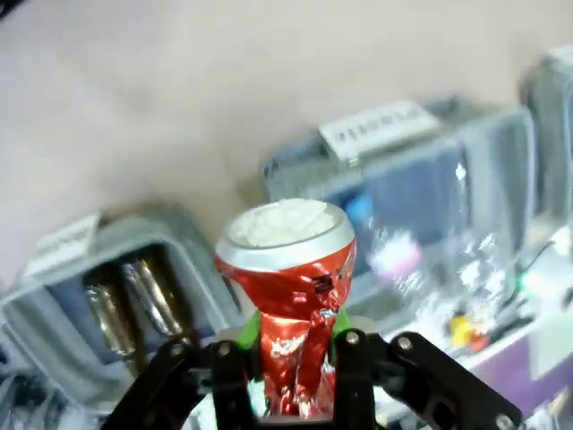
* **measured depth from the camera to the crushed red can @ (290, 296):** 11.0cm
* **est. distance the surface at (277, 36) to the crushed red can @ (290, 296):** 28.8cm
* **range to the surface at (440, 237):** 40.5cm
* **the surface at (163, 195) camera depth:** 34.3cm
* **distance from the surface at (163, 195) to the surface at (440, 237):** 35.4cm
